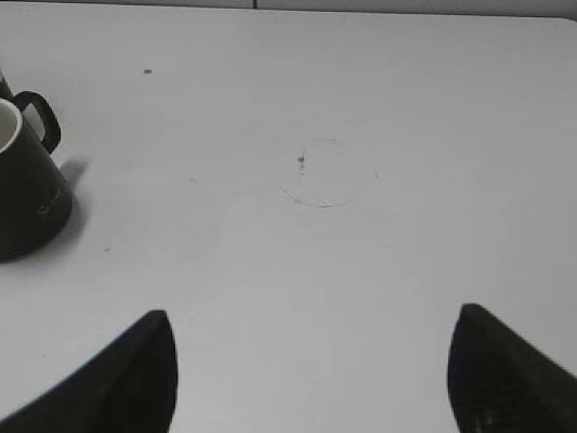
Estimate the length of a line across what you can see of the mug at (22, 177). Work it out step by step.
Real size ≈ 12.9 cm
Endpoints: (22, 92), (22, 253)
Apparent size = 253 - 92 = 161 px
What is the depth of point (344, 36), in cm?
59.2
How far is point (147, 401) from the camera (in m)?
0.100
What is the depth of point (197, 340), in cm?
35.9
